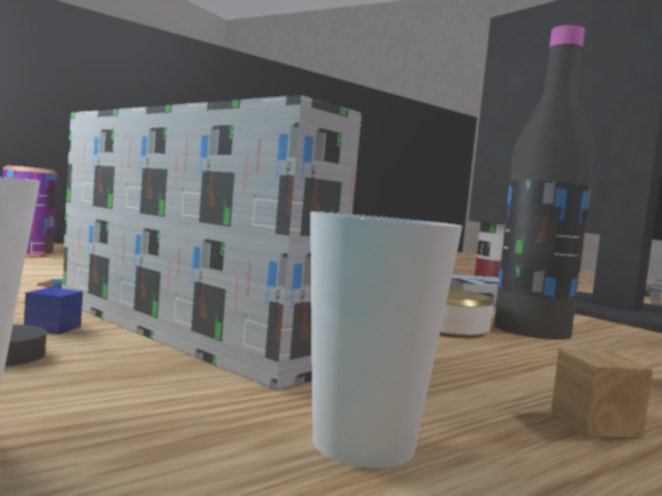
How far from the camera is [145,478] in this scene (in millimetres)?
214

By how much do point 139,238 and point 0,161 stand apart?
65.2 centimetres

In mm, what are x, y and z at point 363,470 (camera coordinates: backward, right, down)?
(-237, 14, 94)

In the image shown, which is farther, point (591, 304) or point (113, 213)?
point (591, 304)

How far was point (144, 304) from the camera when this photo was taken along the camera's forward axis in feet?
1.361

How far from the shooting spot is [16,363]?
1.078 feet

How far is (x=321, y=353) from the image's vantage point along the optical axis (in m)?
0.245

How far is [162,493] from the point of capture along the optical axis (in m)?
0.205

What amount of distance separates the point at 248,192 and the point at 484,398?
0.192 m

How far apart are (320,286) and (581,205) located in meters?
0.383

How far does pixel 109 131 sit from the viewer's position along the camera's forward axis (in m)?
0.448

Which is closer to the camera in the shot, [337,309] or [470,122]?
[337,309]

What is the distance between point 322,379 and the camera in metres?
0.245

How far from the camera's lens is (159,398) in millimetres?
298

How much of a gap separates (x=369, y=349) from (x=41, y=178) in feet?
2.225

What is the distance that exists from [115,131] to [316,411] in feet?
0.984

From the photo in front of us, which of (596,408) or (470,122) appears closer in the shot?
(596,408)

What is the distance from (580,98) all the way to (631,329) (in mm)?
342

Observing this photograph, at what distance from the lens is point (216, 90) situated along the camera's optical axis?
114.4cm

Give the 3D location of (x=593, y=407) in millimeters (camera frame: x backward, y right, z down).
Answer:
(-296, 139, 84)

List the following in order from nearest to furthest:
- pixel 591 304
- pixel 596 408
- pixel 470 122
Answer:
1. pixel 596 408
2. pixel 591 304
3. pixel 470 122

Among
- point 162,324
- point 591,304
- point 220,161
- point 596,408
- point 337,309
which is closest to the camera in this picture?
point 337,309

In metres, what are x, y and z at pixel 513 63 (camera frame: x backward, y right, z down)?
(-0.884, 0.289, -0.292)
